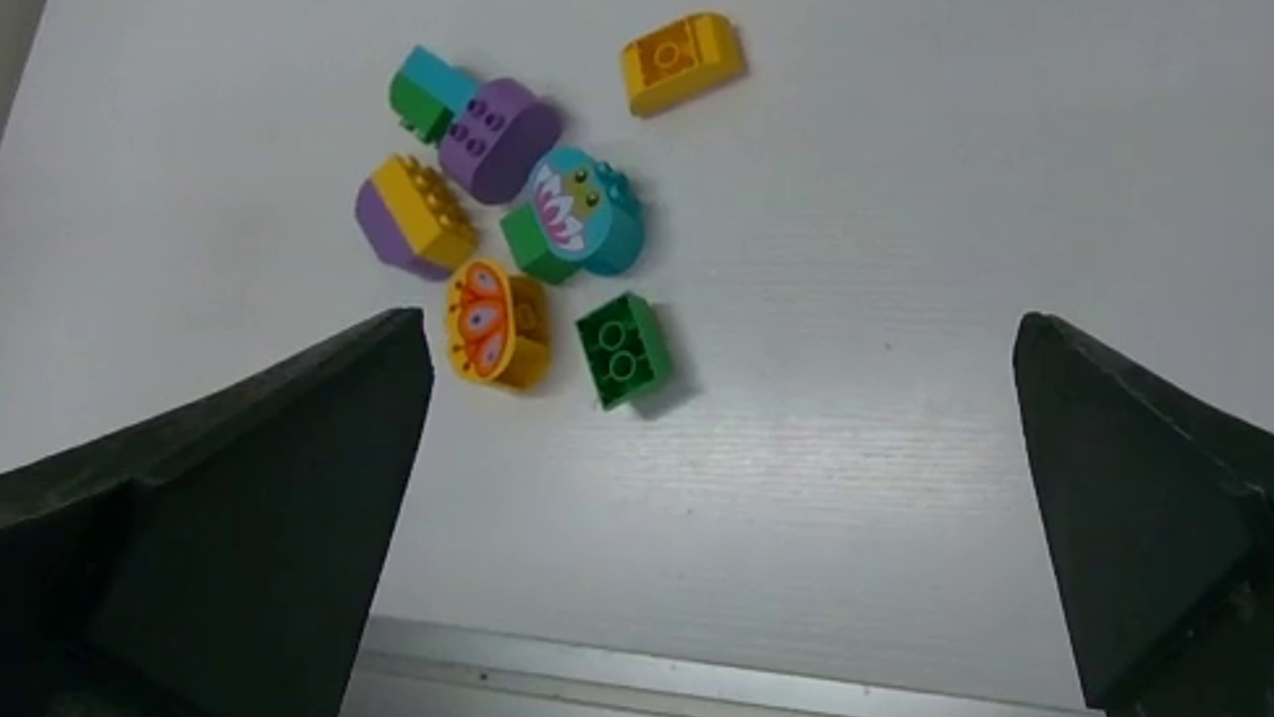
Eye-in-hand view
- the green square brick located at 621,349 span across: 0.039 m
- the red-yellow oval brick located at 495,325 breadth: 0.049 m
